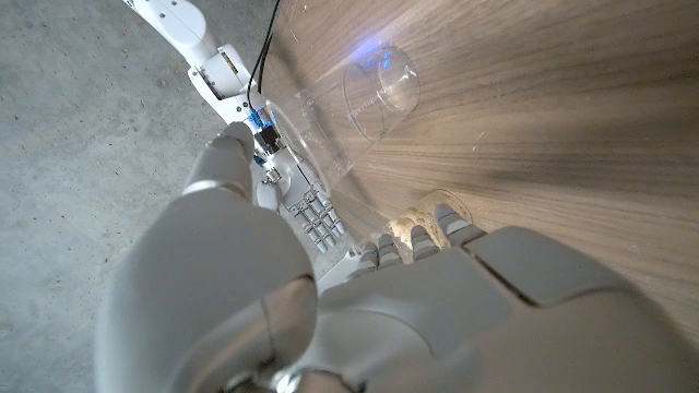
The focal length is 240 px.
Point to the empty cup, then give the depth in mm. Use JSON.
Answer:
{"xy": [381, 93], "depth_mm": 206}

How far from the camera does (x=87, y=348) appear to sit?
2.745 feet

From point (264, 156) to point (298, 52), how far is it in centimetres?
17.3

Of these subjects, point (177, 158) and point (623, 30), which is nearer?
point (623, 30)

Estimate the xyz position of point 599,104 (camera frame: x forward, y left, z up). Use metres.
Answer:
(0.127, -0.133, 0.047)

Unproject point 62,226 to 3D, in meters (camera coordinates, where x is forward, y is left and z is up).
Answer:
(0.750, 0.868, -0.067)

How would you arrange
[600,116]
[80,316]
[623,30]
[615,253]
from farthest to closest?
1. [80,316]
2. [615,253]
3. [600,116]
4. [623,30]

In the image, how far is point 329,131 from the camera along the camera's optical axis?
0.192 metres

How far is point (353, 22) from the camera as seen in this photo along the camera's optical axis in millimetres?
253

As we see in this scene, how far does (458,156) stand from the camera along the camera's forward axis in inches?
9.30

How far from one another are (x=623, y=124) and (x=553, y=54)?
0.048 m

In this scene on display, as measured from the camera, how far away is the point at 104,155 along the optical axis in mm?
752

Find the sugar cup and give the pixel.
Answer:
(430, 213)

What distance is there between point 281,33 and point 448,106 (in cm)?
35.5

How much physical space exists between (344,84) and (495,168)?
0.143 metres

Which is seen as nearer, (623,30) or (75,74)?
(623,30)

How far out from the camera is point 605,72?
119 millimetres

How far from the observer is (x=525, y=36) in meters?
0.137

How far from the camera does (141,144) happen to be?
78.0 centimetres
